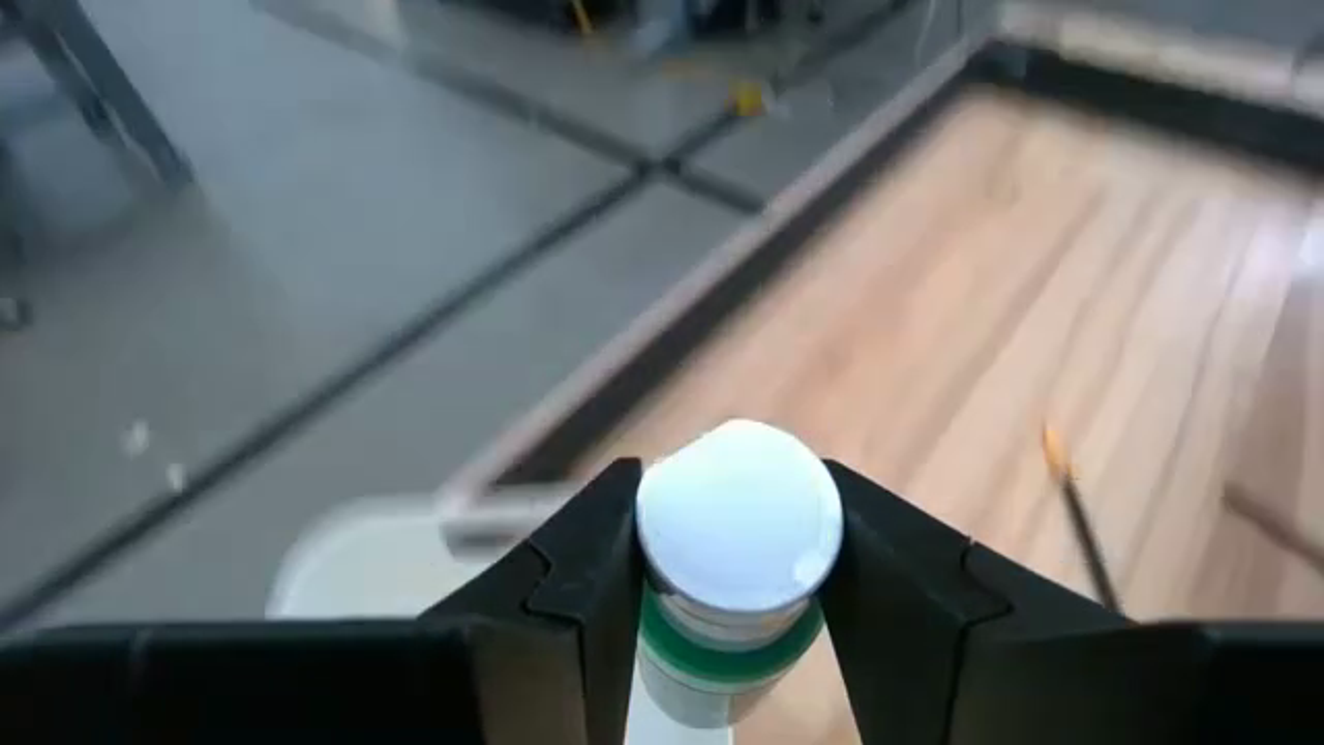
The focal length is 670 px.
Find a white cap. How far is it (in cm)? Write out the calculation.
Position in the image: (737, 516)
Edges: (694, 440), (789, 605)
Size in the image = sqrt((789 - 694)^2 + (605 - 440)^2) = 190 px
Actual size ≈ 2.4 cm
Depth = focal length * actual size / size in the image = 670 * 2.4 / 190 = 8.5 cm
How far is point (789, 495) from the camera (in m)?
0.086
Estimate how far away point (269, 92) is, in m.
2.460
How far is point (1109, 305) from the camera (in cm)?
39.0
